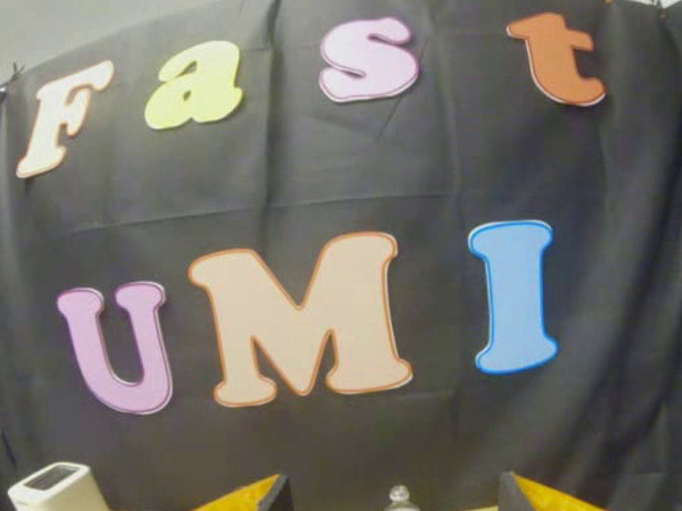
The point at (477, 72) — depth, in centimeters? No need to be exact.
85 centimeters
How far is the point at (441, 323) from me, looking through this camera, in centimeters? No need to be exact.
81 centimeters
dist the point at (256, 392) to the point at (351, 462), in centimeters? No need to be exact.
26 centimeters
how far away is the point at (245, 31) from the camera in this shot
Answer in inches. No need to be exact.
36 inches
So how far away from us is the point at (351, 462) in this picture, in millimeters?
788 millimeters
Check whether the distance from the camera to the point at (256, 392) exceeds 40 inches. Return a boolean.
False
